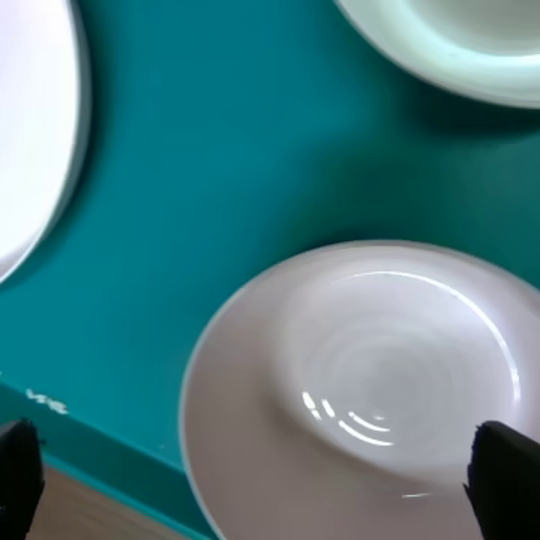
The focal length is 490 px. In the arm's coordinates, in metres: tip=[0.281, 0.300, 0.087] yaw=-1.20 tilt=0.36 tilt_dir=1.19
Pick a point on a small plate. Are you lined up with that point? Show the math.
Small plate: pixel (408, 377)
Spot straight below the gripper: (317, 322)
Error right in the picture ≈ 0.033 m
Error up in the picture ≈ -0.017 m
Picture right, in the arm's axes = (cos(yaw), sin(yaw)) = (cos(-1.20), sin(-1.20)) = (0.362, -0.932)
Picture up, in the arm's axes = (-sin(yaw), cos(yaw)) = (0.932, 0.362)
Move = error right × picture right + error up × picture up = 0.033 × (0.362, -0.932) + (-0.017) × (0.932, 0.362) = (-0.004, -0.037) m
New position = tip + move = (0.281, 0.300) + (-0.004, -0.037) = (0.277, 0.263) m
Distance to move = √((-0.004)² + (-0.037)²) = 0.037 m
Lined up (within 0.02 m)? 0.037 ≥ 0.02, so no
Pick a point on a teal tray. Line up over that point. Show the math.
Teal tray: pixel (230, 180)
Spot straight below the gripper: (317, 322)
Error right in the picture ≈ -0.033 m
Error up in the picture ≈ 0.049 m
Picture right, in the arm's axes = (cos(yaw), sin(yaw)) = (cos(-1.20), sin(-1.20)) = (0.362, -0.932)
Picture up, in the arm's axes = (-sin(yaw), cos(yaw)) = (0.932, 0.362)
Move = error right × picture right + error up × picture up = -0.033 × (0.362, -0.932) + 0.049 × (0.932, 0.362) = (0.034, 0.048) m
New position = tip + move = (0.281, 0.300) + (0.034, 0.048) = (0.315, 0.348) m
Distance to move = √(0.034² + 0.048²) = 0.059 m
Lined up already (within 0.02 m)? 0.059 ≥ 0.02, so no
